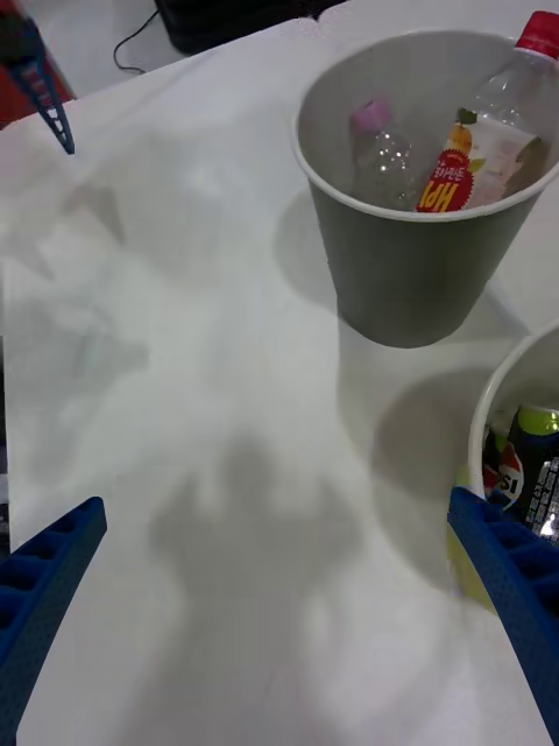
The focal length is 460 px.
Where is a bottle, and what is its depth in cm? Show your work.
Pixel: (381, 161)
Edge pixels: (353, 156), (410, 155)
Size in pixels = √((410 − 353)² + (156 − 155)²) = 57 px
True size ≈ 5.4 cm
Distance = focal length × true size ÷ size in pixels = 460 × 5.4 ÷ 57 = 43.6 cm
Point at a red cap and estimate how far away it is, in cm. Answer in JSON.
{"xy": [542, 32], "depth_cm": 31.5}
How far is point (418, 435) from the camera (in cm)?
46.4
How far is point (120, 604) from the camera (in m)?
0.44
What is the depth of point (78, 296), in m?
0.61
